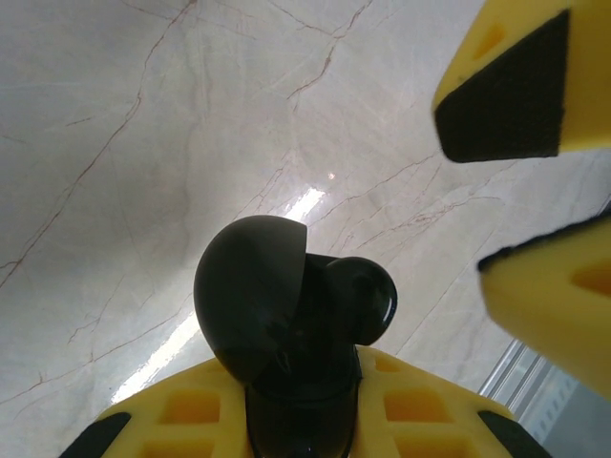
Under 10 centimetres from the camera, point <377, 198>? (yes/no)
no
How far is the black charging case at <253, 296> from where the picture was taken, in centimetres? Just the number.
6.5
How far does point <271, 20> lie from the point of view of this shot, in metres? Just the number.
0.133
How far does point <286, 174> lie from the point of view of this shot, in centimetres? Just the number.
14.8
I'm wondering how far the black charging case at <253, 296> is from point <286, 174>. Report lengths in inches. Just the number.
3.5
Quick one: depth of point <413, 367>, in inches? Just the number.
3.0
